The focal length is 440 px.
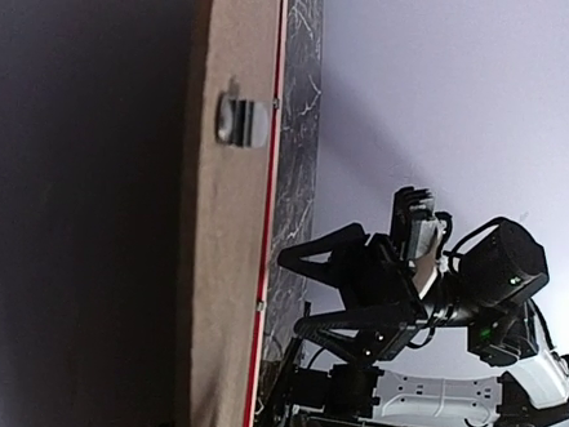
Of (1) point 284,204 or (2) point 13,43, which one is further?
(1) point 284,204

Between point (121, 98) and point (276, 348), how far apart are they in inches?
18.62

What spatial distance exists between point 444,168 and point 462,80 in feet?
0.523

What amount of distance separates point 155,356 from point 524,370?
43.6 cm

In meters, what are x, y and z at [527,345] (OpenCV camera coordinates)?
(0.255, 0.135, 0.401)

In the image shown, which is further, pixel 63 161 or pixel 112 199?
pixel 112 199

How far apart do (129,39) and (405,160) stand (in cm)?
66.6

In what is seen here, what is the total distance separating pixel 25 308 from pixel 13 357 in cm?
1.8

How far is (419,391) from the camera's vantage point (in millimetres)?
606

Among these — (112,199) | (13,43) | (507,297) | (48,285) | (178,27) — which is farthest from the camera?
(507,297)

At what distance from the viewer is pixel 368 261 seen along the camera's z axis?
39.6 cm

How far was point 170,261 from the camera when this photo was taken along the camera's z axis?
0.236 m

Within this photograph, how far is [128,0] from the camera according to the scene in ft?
0.534

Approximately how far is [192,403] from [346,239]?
0.329m

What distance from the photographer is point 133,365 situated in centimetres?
20.4

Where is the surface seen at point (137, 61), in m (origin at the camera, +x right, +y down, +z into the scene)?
(-0.063, -0.067, 0.177)

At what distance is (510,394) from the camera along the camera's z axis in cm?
55.6

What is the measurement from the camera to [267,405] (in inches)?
22.51

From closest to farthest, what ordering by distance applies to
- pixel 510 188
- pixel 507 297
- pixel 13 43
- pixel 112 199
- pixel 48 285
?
pixel 13 43 → pixel 48 285 → pixel 112 199 → pixel 507 297 → pixel 510 188

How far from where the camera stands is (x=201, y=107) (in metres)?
0.063

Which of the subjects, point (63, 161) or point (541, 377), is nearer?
point (63, 161)

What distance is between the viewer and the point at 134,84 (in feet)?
0.585

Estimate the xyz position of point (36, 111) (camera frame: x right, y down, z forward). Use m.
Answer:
(-0.079, -0.033, 0.123)
